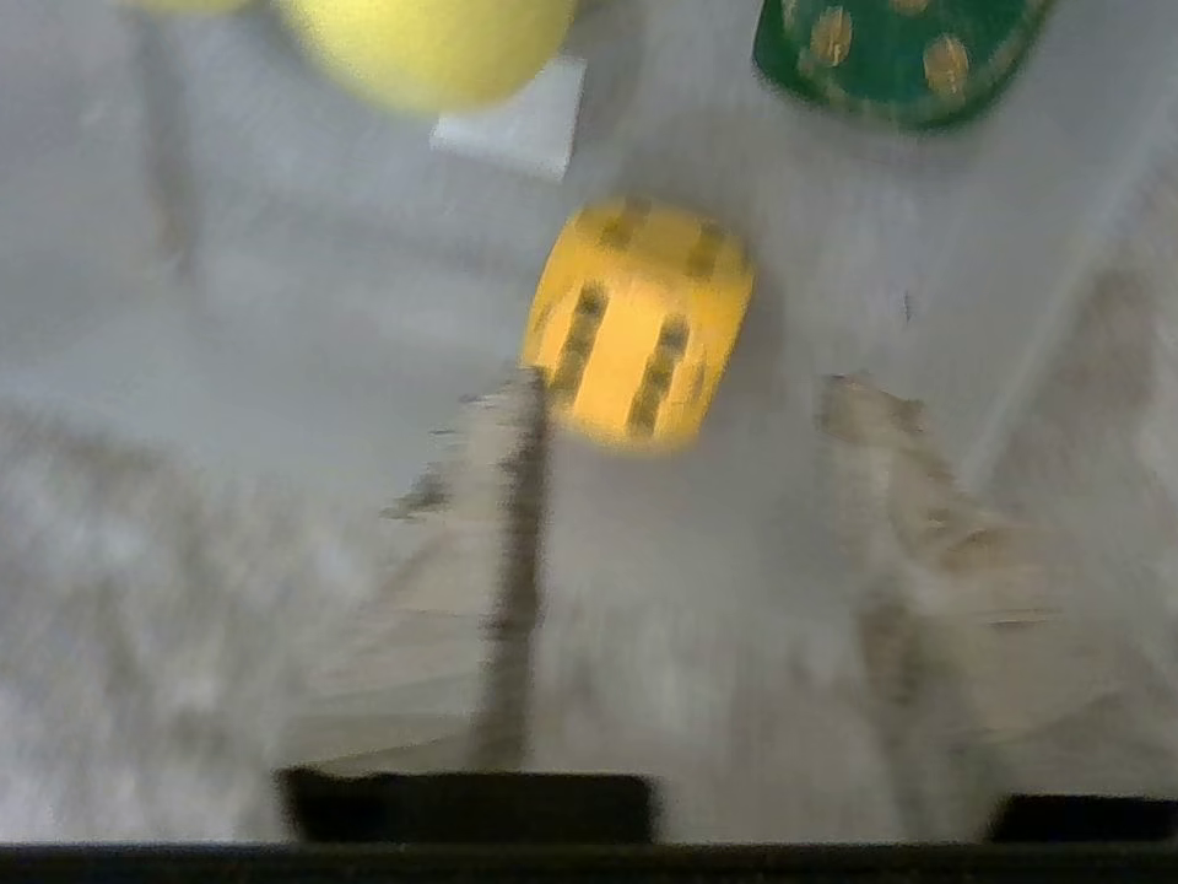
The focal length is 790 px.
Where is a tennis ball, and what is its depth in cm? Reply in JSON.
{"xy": [431, 42], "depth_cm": 17.4}
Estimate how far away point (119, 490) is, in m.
0.36
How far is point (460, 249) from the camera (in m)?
0.26
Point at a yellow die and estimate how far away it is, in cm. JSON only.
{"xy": [637, 318], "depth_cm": 19.7}
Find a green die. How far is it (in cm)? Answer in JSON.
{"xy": [896, 62], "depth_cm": 15.8}
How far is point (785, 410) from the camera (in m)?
0.26
